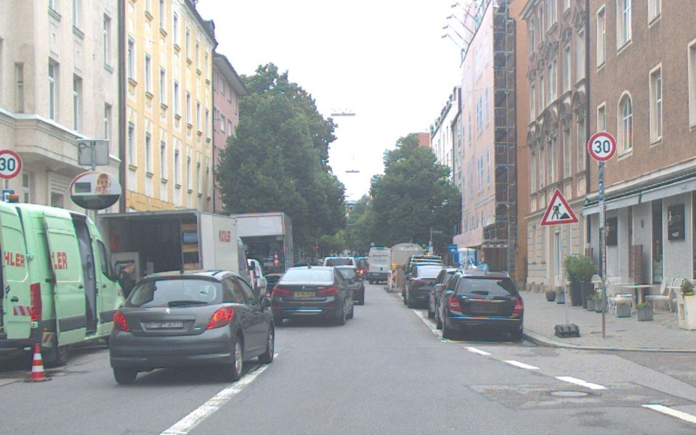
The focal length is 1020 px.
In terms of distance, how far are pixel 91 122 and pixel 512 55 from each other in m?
27.8

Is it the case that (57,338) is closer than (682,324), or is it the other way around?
(57,338)

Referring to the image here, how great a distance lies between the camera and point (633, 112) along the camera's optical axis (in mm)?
31947

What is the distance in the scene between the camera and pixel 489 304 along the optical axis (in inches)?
844

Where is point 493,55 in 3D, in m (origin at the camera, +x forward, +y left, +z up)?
(57.55, -8.22, 8.73)

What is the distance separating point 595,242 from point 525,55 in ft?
71.5

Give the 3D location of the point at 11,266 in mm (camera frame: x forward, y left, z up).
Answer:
(15777, 5016, -718)

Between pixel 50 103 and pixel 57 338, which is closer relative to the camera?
pixel 57 338

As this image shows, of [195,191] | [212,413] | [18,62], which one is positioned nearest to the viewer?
[212,413]

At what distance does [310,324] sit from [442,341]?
5.74m

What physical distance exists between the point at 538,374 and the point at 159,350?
5227 millimetres

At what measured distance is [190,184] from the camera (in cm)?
6439

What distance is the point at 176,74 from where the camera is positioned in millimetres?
60180

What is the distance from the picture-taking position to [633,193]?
103 feet

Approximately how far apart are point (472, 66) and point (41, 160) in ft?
127

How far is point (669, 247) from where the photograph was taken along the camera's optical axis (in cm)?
2813

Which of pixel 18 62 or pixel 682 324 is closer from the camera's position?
pixel 682 324

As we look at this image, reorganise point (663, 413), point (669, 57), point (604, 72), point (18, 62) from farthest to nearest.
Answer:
point (604, 72) > point (18, 62) > point (669, 57) > point (663, 413)

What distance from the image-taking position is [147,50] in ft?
171

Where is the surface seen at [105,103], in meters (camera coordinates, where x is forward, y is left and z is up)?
(43.95, 10.03, 4.51)

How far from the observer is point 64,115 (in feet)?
118

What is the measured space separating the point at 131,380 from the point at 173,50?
1848 inches

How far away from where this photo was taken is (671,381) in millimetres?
13196
